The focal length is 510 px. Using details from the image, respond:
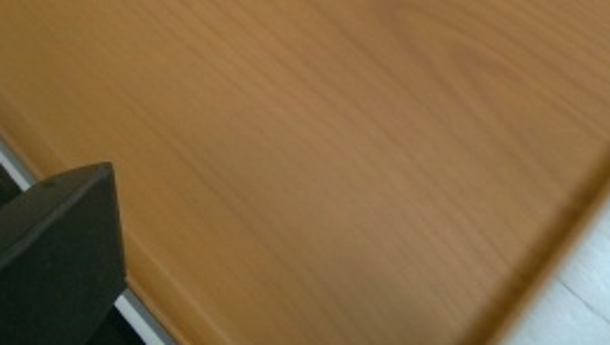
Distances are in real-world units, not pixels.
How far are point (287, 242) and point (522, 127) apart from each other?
0.10m

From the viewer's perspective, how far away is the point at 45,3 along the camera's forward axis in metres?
0.22

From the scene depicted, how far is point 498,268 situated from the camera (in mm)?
165

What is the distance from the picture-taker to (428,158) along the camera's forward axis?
181mm

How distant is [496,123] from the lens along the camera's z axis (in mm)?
184

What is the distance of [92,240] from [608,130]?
17.6 cm

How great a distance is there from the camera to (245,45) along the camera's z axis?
0.671ft

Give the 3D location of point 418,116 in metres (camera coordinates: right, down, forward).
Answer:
(0.043, -0.021, 0.187)

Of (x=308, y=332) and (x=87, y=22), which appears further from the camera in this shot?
(x=87, y=22)

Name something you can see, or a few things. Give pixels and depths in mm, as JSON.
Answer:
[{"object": "tray", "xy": [299, 80], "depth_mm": 197}]

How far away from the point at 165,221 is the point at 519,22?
15.7 cm

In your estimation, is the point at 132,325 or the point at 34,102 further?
the point at 34,102

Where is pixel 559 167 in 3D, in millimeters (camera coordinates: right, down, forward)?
(90, -2, 176)

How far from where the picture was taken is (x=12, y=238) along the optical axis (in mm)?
66

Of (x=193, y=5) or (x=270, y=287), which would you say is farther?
(x=193, y=5)

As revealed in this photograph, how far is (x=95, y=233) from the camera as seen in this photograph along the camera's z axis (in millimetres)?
82

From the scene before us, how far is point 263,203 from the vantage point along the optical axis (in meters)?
0.18

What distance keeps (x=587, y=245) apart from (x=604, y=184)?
0.02 meters
